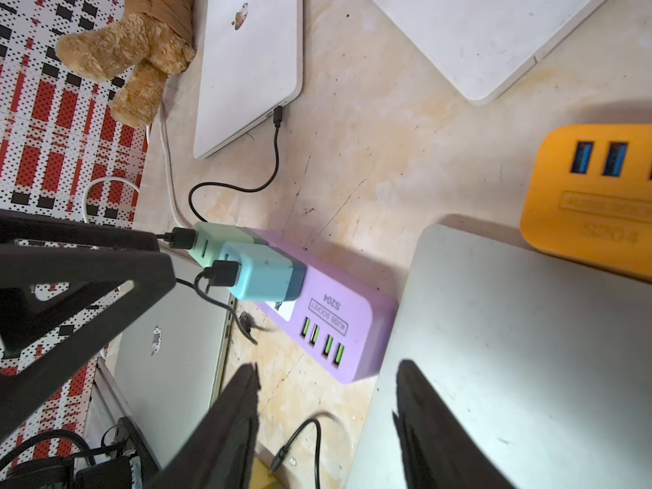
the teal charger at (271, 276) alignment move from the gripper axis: 0.033 metres left, 0.027 metres down.
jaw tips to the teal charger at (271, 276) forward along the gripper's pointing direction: 0.090 metres.
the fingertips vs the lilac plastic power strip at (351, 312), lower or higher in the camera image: Lower.
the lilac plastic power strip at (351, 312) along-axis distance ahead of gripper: 0.073 metres.
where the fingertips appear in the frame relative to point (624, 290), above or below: Below.
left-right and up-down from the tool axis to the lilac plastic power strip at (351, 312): 0.016 metres right, 0.038 metres down.
